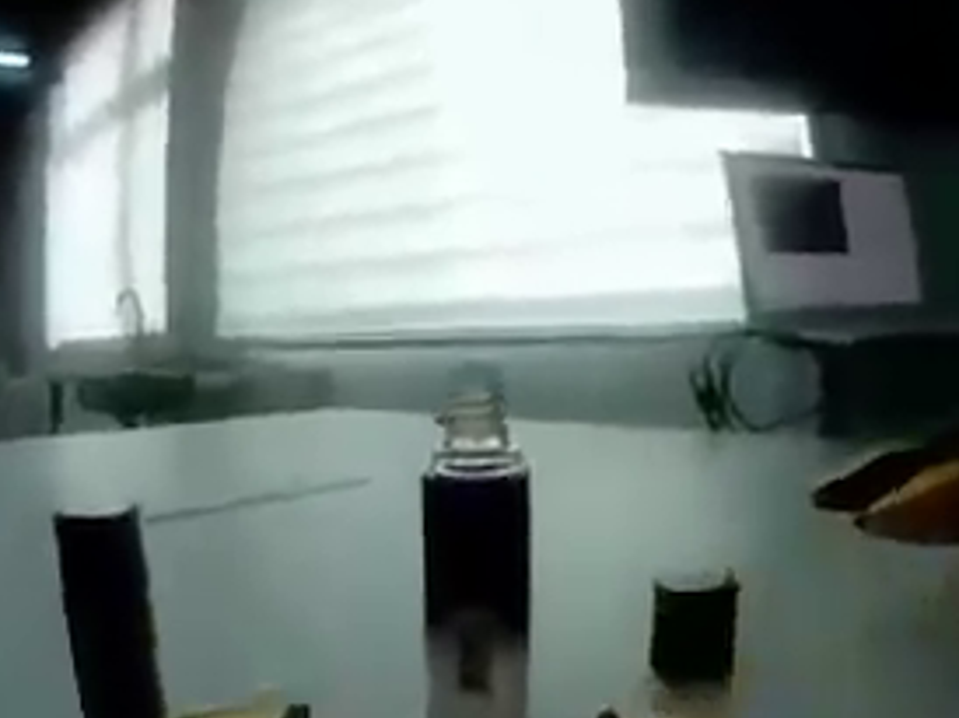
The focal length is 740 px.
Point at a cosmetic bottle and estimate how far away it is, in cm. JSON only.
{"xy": [474, 600], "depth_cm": 20.6}
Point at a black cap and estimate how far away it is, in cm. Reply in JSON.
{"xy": [691, 628], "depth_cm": 24.8}
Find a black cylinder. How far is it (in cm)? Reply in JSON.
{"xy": [106, 628], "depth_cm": 19.5}
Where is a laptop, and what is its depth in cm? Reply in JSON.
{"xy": [827, 250], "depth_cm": 93.5}
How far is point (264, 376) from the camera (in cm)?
201.8
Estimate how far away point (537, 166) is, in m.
1.568
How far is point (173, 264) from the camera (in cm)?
277.4
